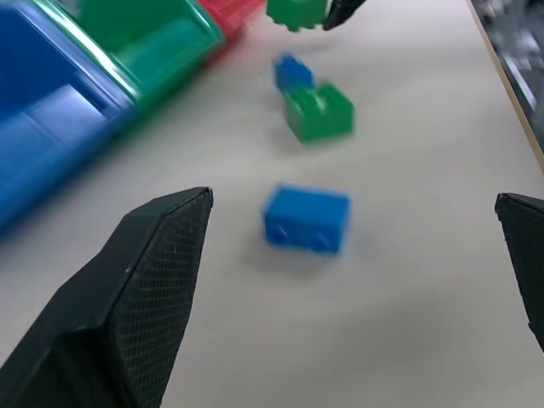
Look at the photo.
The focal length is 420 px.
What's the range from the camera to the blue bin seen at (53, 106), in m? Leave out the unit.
0.184

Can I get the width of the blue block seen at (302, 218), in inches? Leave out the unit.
1.3

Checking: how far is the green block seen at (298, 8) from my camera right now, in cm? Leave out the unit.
32.3

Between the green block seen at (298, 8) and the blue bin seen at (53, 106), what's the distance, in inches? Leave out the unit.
7.8

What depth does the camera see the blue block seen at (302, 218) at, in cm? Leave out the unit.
16.2

